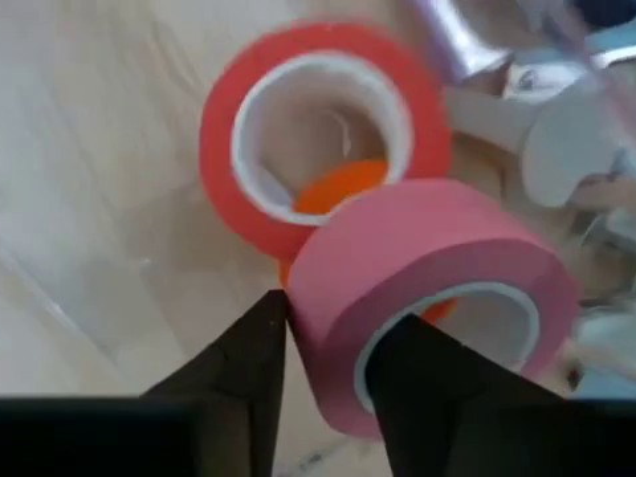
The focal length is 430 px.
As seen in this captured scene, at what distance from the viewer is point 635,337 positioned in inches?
6.66

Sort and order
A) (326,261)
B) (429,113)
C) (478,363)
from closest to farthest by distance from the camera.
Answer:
(478,363) → (326,261) → (429,113)

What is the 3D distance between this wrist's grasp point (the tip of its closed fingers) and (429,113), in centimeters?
6.2

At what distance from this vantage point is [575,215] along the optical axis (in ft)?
0.517

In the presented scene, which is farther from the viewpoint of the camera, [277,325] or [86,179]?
[86,179]

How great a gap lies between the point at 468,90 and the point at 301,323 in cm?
10.1

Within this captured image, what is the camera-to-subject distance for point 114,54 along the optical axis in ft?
0.466

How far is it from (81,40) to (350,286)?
0.130m

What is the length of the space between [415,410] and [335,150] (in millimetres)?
98

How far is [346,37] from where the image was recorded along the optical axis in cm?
11.8

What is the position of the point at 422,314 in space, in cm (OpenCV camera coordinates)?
(2.2, 1.6, 9.1)

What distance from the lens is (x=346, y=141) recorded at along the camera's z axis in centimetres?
14.9

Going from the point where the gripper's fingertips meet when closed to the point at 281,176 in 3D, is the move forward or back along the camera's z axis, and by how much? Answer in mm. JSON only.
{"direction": "forward", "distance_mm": 42}

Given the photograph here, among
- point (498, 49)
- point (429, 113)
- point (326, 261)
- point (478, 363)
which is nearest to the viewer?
point (478, 363)

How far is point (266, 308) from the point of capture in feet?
0.299

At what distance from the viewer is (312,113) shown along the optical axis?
14.8cm

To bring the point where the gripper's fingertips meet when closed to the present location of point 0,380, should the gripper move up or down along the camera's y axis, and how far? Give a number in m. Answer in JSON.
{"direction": "down", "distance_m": 0.040}

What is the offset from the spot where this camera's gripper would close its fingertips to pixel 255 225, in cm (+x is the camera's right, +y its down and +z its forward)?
(-2.0, -2.2, 1.2)

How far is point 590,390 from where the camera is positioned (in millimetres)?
169

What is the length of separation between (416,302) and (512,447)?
0.119ft

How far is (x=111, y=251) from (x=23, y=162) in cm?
4.5

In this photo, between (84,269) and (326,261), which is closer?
(326,261)

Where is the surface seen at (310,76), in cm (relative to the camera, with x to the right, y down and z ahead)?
(-0.2, -4.7, 12.5)

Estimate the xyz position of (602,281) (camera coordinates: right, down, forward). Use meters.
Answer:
(0.104, 0.016, 0.164)

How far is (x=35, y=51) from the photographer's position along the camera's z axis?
14.0 cm
